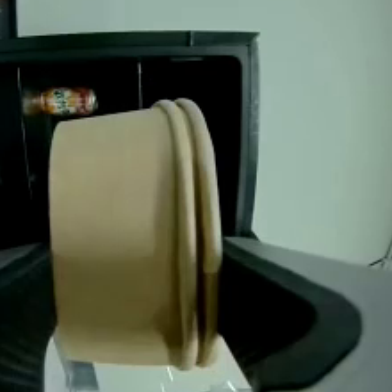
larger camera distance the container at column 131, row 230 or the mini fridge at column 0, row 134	the mini fridge
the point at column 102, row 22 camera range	0.774 m
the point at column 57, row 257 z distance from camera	0.081 m
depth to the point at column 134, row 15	0.796 m
